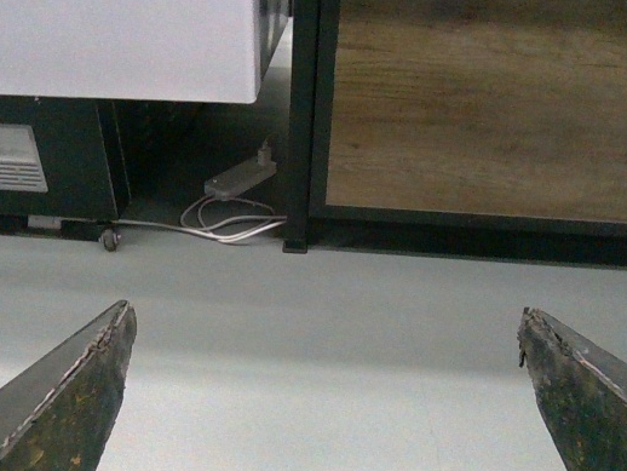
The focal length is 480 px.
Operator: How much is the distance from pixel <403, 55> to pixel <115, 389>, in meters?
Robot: ~0.821 m
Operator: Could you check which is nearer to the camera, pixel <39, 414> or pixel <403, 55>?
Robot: pixel <39, 414>
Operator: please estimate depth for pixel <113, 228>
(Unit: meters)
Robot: ~1.008 m
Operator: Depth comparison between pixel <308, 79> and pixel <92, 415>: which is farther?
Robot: pixel <308, 79>
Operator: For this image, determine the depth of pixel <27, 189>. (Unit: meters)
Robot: ~0.944 m
